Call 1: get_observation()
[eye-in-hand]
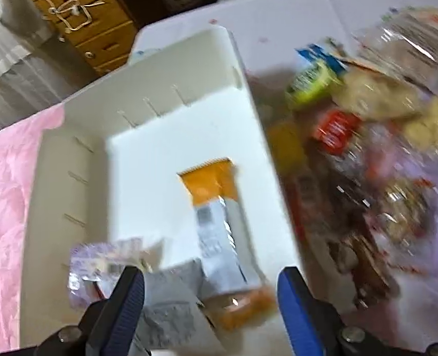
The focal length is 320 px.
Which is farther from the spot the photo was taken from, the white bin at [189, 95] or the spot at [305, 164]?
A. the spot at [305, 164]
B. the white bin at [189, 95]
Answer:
B.
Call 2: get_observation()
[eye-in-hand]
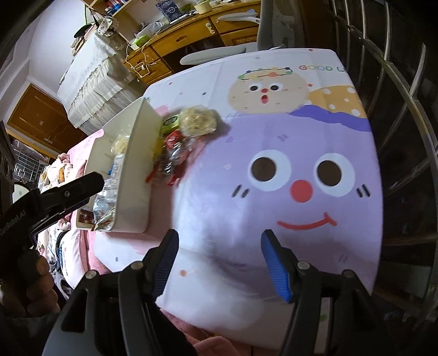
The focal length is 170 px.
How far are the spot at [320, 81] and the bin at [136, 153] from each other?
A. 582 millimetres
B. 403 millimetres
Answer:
B.
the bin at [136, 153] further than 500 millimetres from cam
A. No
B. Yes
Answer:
A.
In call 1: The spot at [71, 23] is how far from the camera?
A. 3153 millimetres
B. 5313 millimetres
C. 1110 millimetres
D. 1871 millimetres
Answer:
C.
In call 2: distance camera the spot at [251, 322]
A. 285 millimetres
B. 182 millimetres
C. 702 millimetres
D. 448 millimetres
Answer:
B.
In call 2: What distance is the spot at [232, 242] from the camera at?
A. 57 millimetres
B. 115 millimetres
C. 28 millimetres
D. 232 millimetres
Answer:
D.
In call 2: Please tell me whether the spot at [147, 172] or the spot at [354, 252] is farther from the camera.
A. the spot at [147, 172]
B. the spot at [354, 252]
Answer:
A.
